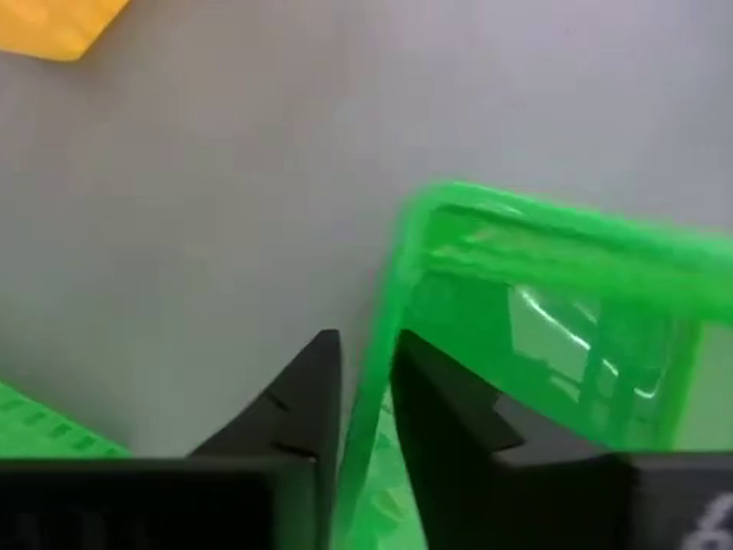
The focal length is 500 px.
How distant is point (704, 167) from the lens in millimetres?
149

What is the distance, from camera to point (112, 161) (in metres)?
0.131

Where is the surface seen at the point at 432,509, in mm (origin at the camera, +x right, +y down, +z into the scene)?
(11, 38, 81)

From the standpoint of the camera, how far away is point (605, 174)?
146mm

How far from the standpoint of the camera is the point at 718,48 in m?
0.146

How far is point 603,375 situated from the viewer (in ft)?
0.472

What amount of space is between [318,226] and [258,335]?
3.6cm

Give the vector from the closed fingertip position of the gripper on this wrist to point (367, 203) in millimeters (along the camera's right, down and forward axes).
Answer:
(-2, -38, 30)

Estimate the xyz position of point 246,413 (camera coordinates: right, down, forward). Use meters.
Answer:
(-0.017, 0.019, 0.067)

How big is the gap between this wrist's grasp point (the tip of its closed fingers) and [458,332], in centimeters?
3.6

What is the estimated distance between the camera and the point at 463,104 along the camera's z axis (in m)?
0.140

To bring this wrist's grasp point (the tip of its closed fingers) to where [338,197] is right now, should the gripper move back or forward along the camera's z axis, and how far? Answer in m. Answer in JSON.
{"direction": "forward", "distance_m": 0.029}

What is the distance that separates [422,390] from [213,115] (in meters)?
0.096

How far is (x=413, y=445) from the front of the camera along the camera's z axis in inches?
3.55

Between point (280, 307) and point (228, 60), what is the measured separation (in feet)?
0.229

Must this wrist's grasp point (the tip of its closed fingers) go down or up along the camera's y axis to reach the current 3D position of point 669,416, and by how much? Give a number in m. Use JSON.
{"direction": "down", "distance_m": 0.022}

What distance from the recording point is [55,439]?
120 millimetres

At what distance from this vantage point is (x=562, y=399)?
14.4 centimetres

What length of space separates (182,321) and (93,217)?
38mm

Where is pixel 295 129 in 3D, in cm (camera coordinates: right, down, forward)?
(-2.0, -4.0, 13.6)

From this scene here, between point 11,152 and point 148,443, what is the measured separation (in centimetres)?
9.1

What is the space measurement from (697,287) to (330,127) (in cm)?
11.2
